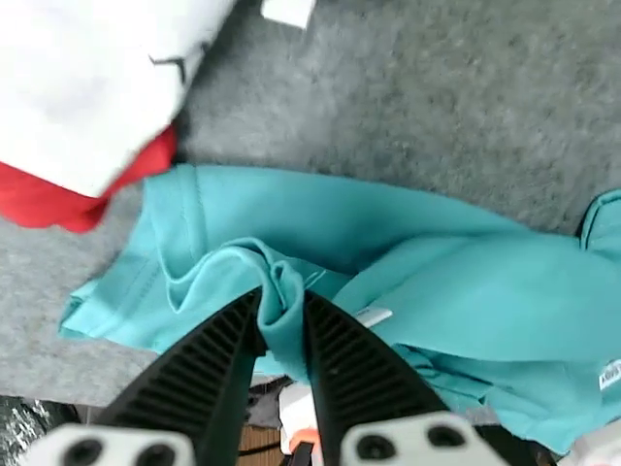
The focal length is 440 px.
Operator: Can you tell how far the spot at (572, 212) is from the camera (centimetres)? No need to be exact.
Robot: 21cm
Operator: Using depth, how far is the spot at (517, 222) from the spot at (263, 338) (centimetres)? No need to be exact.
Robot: 15cm
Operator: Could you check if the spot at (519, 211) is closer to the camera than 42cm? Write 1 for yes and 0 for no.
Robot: 1
